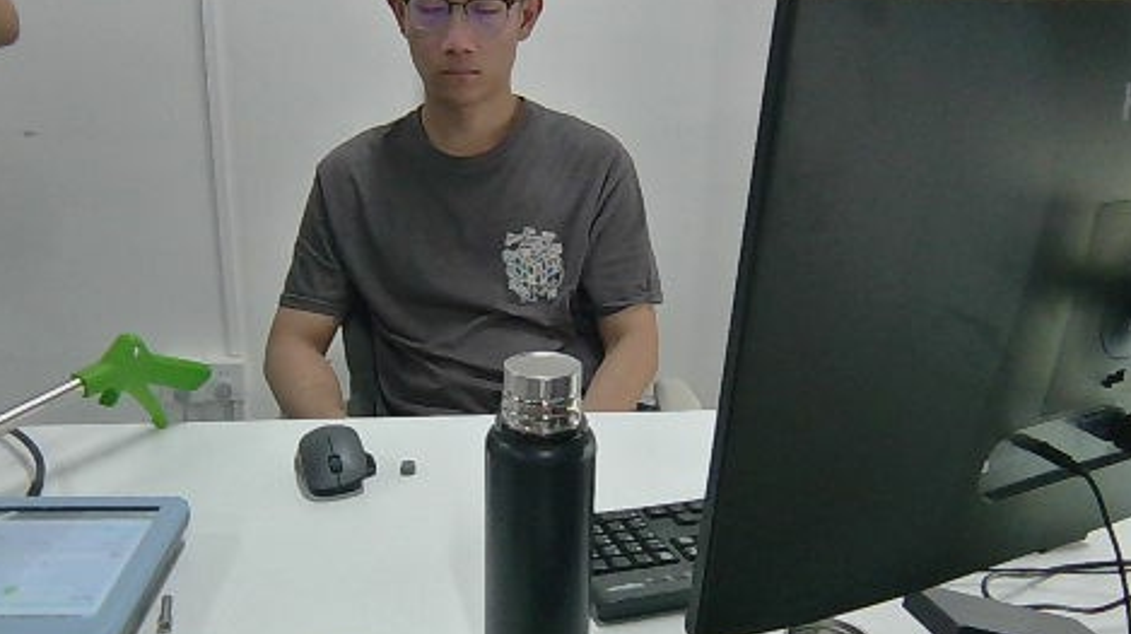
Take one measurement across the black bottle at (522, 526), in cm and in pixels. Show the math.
Real size ≈ 6.5 cm
Endpoints: (485, 526), (589, 526)
Apparent size = 589 − 485 = 104 px
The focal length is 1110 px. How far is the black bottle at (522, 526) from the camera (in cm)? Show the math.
Depth = focal length × real size ÷ apparent size = 1110 × 6.5 ÷ 104 = 69.4 cm
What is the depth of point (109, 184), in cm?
224.3
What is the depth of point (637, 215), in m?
1.52
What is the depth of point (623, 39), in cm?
225.8
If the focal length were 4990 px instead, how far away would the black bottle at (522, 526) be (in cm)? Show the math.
Depth = focal length × real size ÷ apparent size = 4990 × 6.5 ÷ 104 = 311.9 cm
